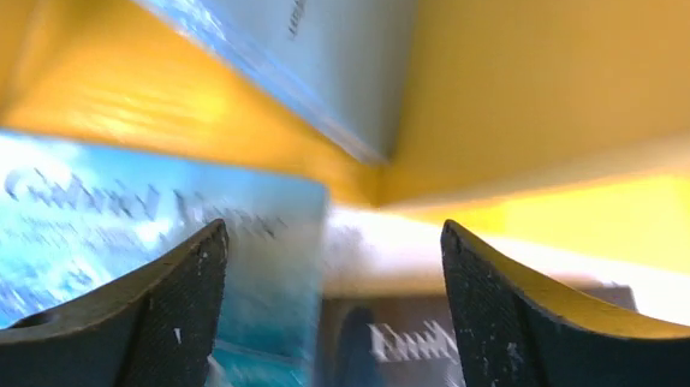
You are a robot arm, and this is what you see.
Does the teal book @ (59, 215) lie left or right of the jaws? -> Left, as far as I can tell.
